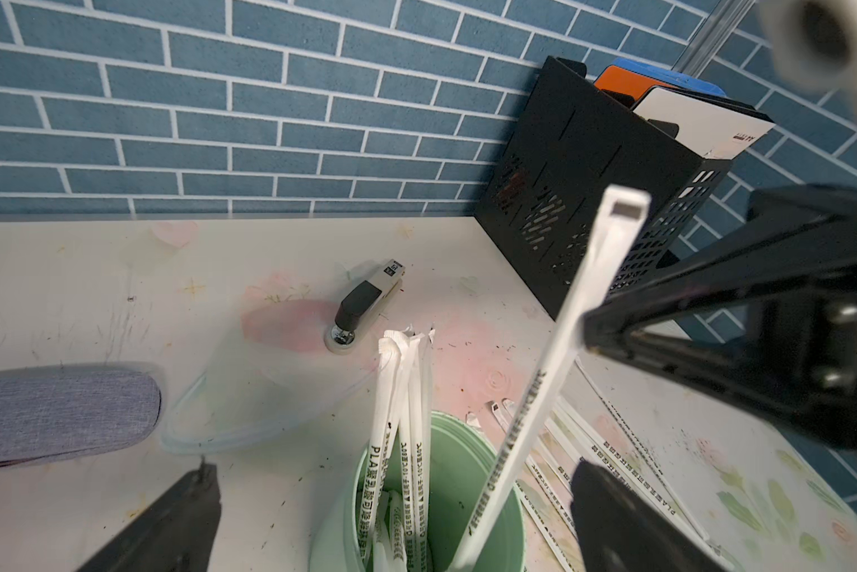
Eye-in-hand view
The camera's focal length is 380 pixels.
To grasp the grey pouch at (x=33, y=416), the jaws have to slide left.
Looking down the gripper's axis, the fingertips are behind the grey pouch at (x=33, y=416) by 142 mm.
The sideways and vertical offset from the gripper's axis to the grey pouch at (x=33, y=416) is 272 mm left and 139 mm down.
